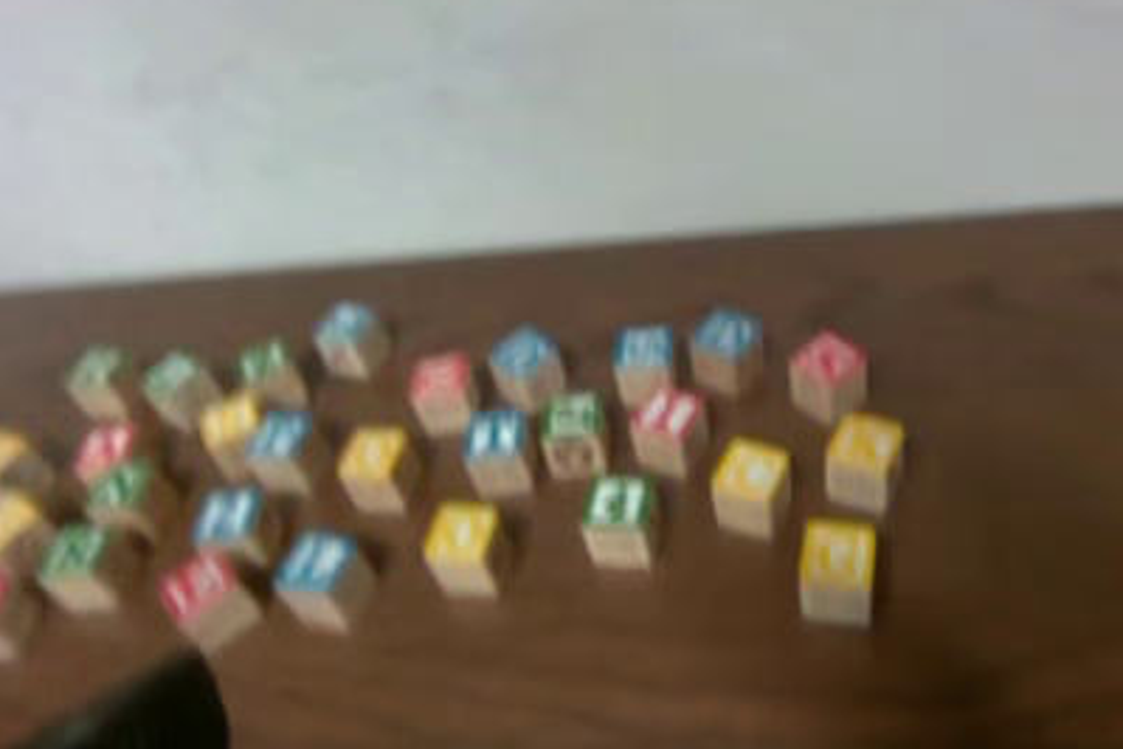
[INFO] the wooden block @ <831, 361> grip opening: 4 centimeters.
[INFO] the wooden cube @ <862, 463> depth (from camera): 43 centimeters.
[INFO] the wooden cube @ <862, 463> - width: 3 centimeters.
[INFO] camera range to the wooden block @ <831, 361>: 47 centimeters.
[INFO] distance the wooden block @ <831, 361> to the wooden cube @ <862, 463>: 7 centimeters.
